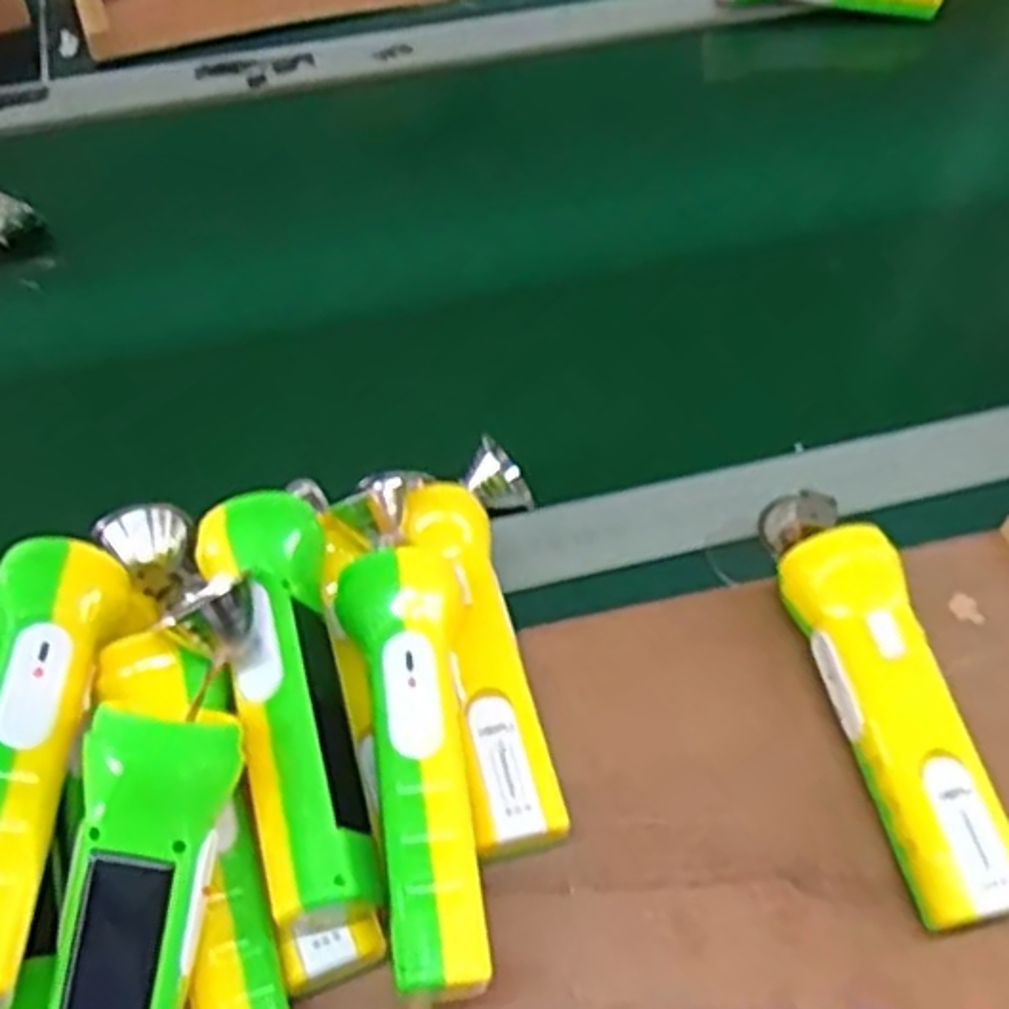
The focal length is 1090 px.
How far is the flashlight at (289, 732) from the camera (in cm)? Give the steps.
Edges: (249, 493), (328, 913)
Physical size ~ 16.4 cm
Apparent size = sqrt((328 - 249)**2 + (913 - 493)**2) = 427 px
Depth = focal length * physical size / apparent size = 1090 * 16.4 / 427 = 41.9 cm
